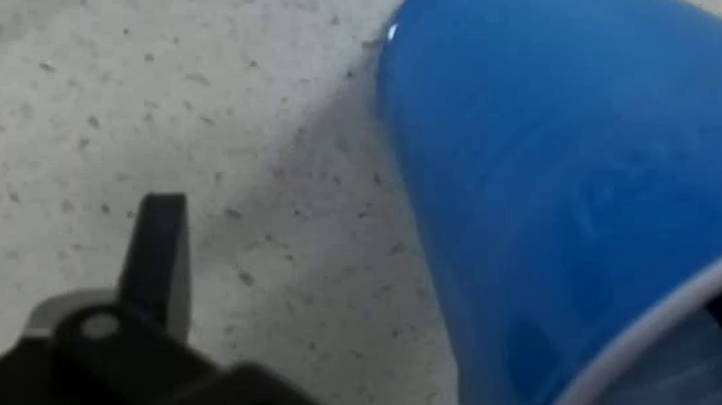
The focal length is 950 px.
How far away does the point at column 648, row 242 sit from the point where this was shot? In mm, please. 113mm, roughly.
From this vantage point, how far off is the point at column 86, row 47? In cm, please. About 18.8cm from the camera.
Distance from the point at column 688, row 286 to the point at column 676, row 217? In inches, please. Around 0.4in, point to point.
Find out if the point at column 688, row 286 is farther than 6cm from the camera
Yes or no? Yes
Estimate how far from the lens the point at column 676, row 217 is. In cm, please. 11.3cm from the camera.
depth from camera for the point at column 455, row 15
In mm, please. 181mm, roughly.
